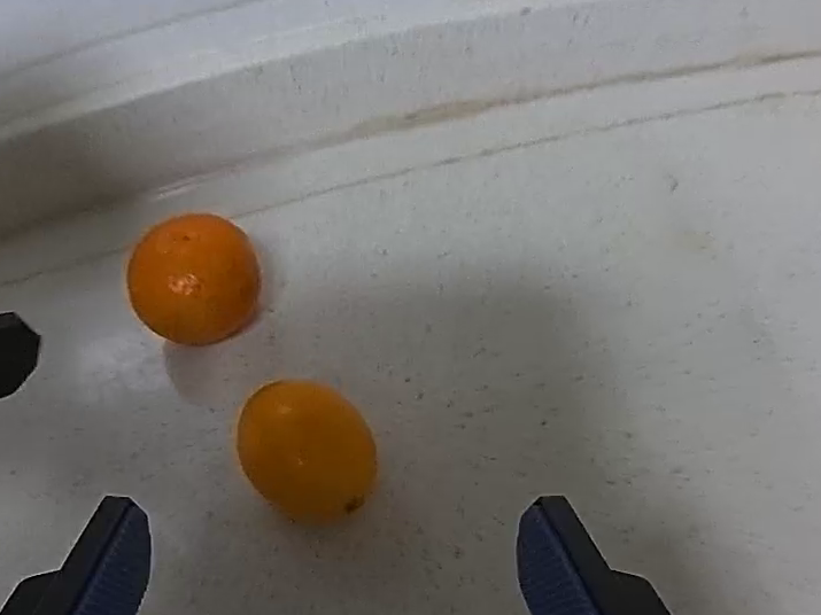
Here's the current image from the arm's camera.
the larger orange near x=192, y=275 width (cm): 4.0
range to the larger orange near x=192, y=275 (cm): 20.0
